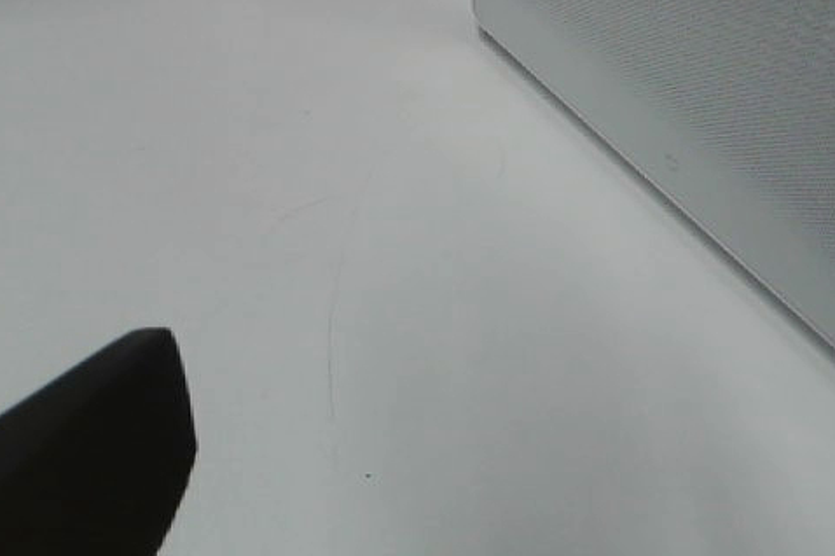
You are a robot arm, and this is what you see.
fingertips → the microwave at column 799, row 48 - 240mm.
